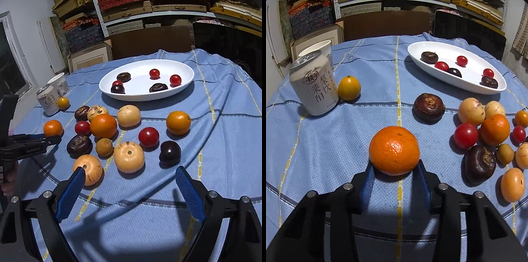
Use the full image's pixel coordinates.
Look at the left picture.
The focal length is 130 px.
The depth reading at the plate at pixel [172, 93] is 24.0 centimetres.
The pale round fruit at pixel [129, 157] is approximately 3.8 centimetres in width.
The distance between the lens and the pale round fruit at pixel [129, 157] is 15.5 centimetres.
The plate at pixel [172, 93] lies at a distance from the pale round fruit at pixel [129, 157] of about 16.2 centimetres.
